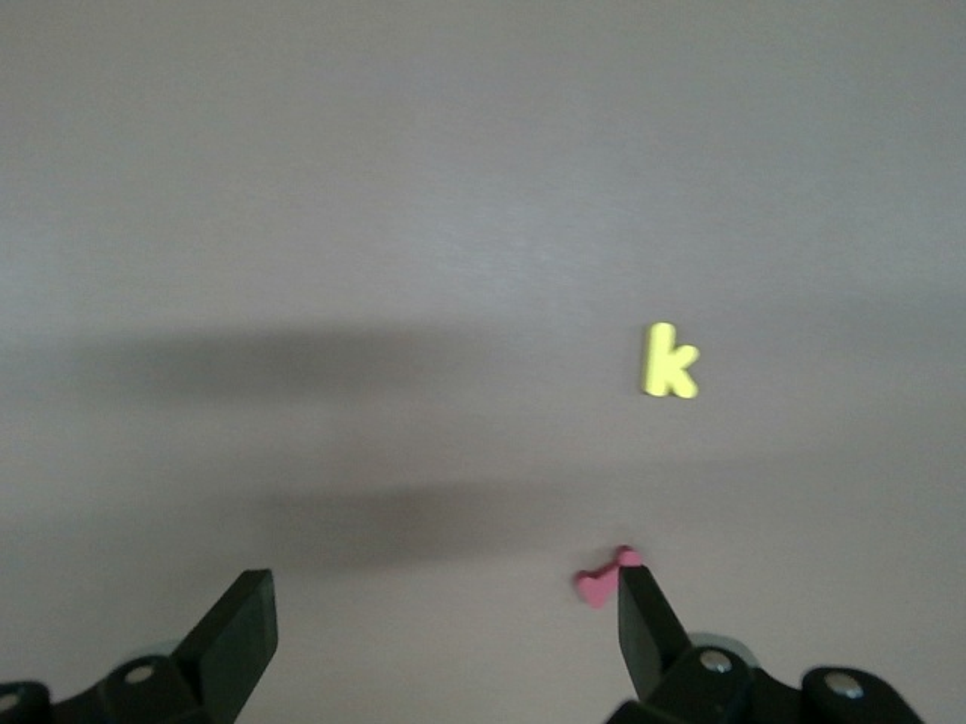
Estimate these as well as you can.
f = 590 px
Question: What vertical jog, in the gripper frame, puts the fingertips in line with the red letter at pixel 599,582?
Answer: 5.4 cm down

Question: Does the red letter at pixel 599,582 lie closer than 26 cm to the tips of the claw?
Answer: yes

